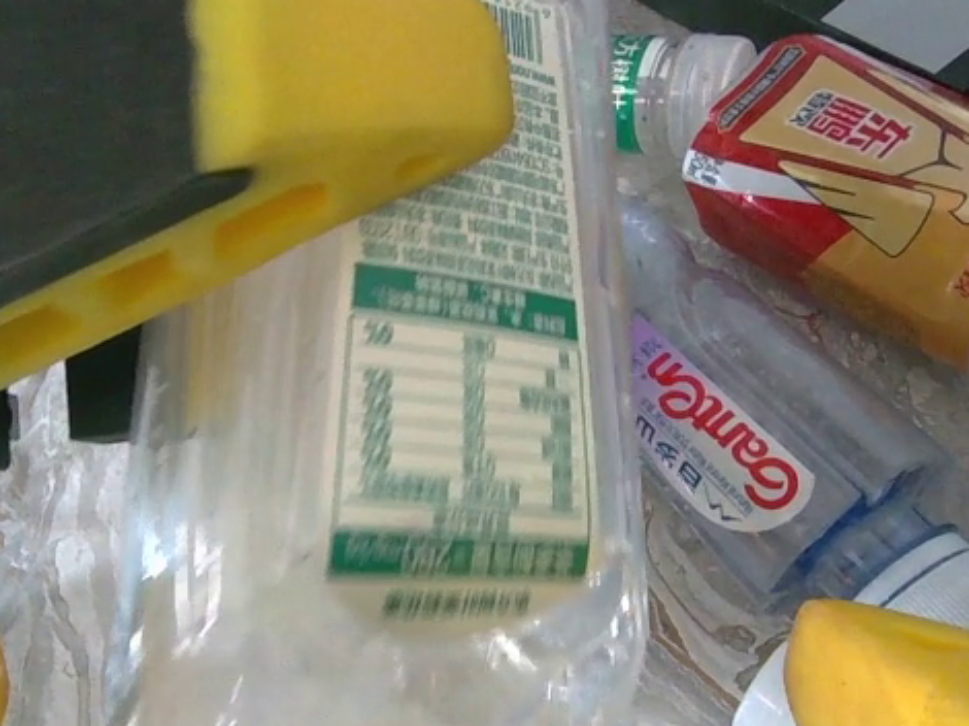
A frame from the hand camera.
Considering only the image's vertical axis, the way the orange-labelled bottle at (862, 178) lies from the purple-lettered bottle at (737, 442) is up.
Horizontally, the gripper falls on this side of the purple-lettered bottle at (737, 442) in the photo: left
In the image, the sideways direction toward the orange-labelled bottle at (862, 178) for the gripper is right.
